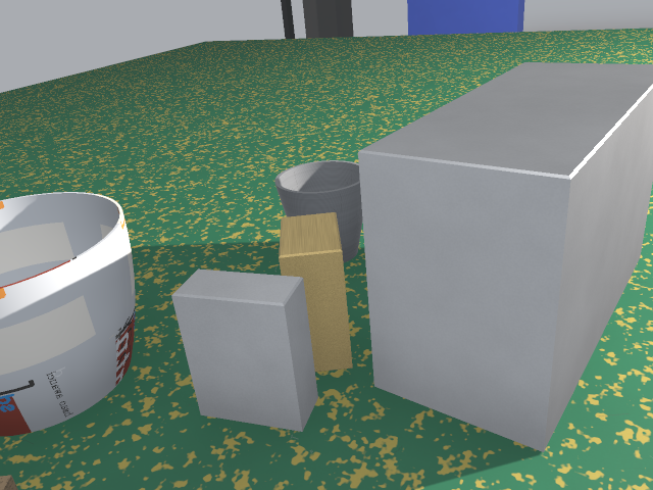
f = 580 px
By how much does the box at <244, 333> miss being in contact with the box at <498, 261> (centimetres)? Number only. 2.6
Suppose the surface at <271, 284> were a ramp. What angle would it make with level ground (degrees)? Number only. 0
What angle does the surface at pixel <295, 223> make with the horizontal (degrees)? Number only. 0
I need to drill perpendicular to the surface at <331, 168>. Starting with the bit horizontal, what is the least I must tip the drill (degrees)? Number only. 9
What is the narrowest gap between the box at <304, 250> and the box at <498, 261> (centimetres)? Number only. 1.6
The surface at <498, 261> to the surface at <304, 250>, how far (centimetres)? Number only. 8.6
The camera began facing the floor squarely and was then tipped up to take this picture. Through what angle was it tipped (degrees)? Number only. 64
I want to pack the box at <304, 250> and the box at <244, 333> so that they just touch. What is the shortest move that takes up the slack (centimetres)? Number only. 1.4
